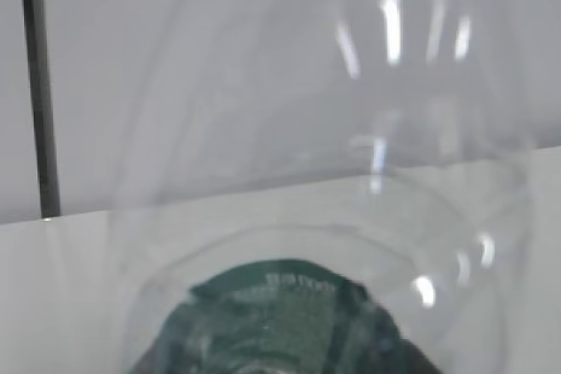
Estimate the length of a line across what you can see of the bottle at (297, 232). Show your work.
True size ≈ 21.4 cm
Edge pixels: (111, 232), (527, 232)
Size in pixels = 527 - 111 = 416 px
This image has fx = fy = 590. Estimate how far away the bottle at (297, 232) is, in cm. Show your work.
Depth = focal length · true size / size in pixels = 590 · 21.4 / 416 = 30.4 cm
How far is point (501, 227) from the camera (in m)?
0.32
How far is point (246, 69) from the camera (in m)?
0.31
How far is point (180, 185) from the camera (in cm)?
31.6
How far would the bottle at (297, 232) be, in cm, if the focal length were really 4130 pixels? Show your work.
Depth = focal length · true size / size in pixels = 4130 · 21.4 / 416 = 212.5 cm
